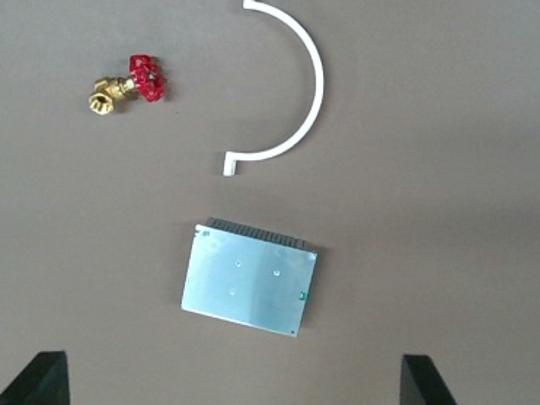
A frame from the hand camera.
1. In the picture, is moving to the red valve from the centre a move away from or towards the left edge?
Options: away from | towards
towards
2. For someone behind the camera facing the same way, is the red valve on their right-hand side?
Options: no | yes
no
